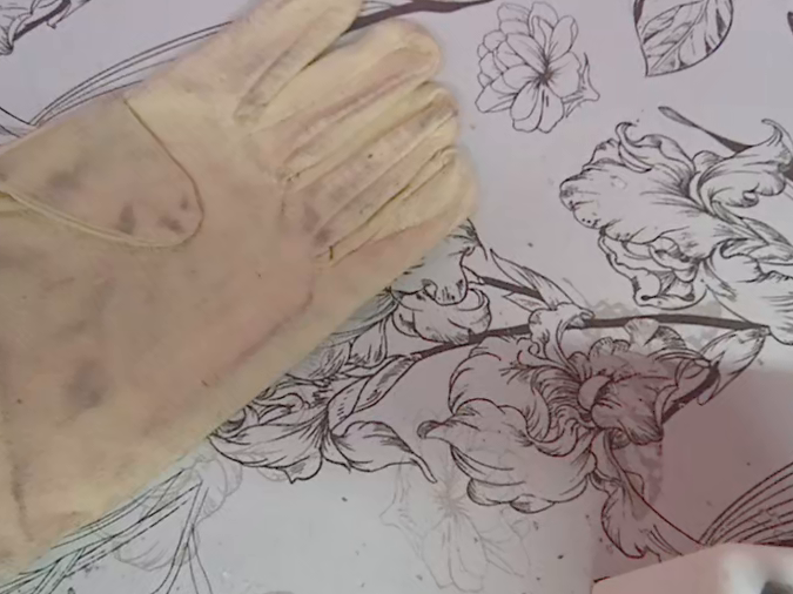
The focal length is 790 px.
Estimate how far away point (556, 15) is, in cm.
36.4
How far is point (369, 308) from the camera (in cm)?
31.0
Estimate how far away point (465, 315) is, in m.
0.31
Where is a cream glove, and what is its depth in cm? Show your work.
Pixel: (166, 228)
Edge pixels: (75, 108), (268, 389)
Span in pixels = √((268 − 75)² + (389 − 108)²) = 341 px
True span ≈ 13.4 cm
Distance from the camera = focal length × true span ÷ span in pixels = 790 × 13.4 ÷ 341 = 31.0 cm
